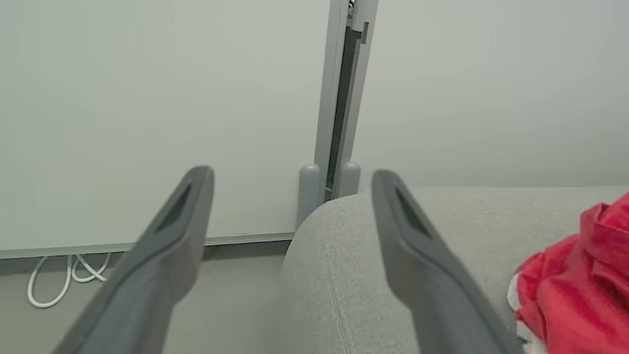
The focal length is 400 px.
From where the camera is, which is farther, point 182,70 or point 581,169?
point 581,169

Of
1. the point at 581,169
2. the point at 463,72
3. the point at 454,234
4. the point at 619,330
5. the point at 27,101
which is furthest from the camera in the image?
the point at 581,169

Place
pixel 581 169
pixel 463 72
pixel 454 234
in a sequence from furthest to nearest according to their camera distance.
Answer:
pixel 581 169 > pixel 463 72 > pixel 454 234

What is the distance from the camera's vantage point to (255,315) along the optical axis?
744 millimetres

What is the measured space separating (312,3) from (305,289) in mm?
417

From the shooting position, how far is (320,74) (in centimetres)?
65.5

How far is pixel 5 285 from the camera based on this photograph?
73.0cm

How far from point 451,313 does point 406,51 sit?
0.652 m

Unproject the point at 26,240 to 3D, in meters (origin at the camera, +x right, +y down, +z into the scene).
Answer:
(-0.523, 0.116, 0.698)

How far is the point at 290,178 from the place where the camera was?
75.4 cm

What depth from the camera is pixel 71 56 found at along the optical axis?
553 millimetres

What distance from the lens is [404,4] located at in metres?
0.621

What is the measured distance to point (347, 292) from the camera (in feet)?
1.197

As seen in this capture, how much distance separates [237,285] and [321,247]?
16.85 inches

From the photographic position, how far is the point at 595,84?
77.9 centimetres

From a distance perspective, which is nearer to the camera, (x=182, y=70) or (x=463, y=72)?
(x=182, y=70)

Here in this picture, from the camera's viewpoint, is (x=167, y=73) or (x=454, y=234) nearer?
(x=454, y=234)

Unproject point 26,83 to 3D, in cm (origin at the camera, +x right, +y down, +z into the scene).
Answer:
(-42.6, -13.7, 55.9)

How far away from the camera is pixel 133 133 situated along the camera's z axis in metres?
0.637

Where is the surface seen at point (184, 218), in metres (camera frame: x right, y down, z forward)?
(-0.029, 0.009, 0.087)

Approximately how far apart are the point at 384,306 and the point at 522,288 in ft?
0.349

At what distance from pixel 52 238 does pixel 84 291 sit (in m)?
0.117

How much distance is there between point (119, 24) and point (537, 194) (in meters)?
0.607
